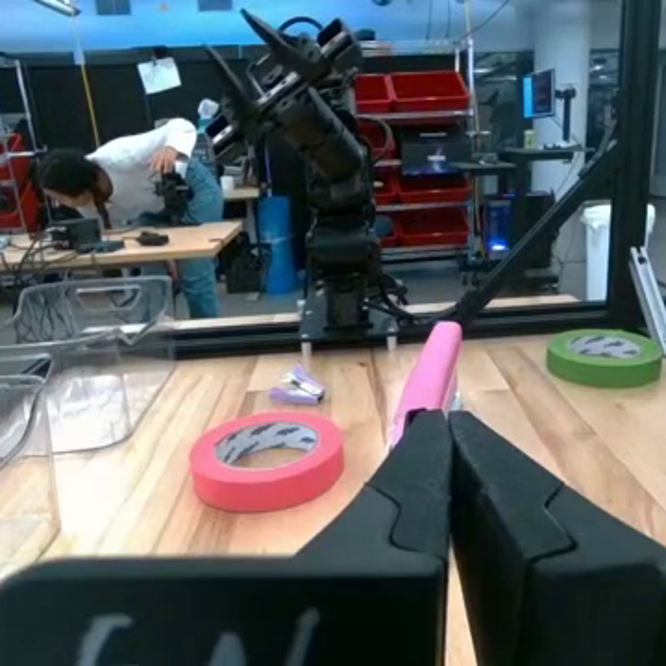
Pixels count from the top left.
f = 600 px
- Please give the horizontal and the vertical move that line up the jaws with the pink tape roll located at (235, 489). Round it. Say it as you would aloud.
- left thirteen centimetres, down nineteen centimetres
- I need the approach-axis distance from the fingertips to the pink tape roll located at (235, 489). Round it. Say it as you would aloud.
- twenty-seven centimetres
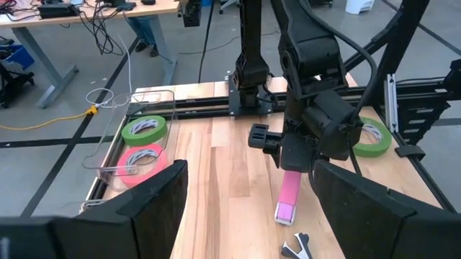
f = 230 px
- Please give the horizontal and the vertical move that line up the jaws with the pink staple remover located at (285, 209). Round it. Say it as you would aloud.
- right nine centimetres, down twenty-three centimetres
- I need the approach-axis distance from the fingertips to the pink staple remover located at (285, 209). Round it. Say it as you would aloud.
- twenty-seven centimetres
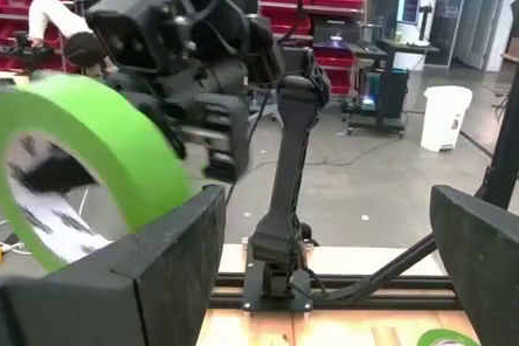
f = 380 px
- Please give the horizontal and the vertical move that line up the jaws with the green tape roll located at (67, 116). Round it. Say it as you would aloud.
- left ten centimetres, up one centimetre
- I need the approach-axis distance from the fingertips to the green tape roll located at (67, 116). Round it. Say it as you would aloud.
- four centimetres
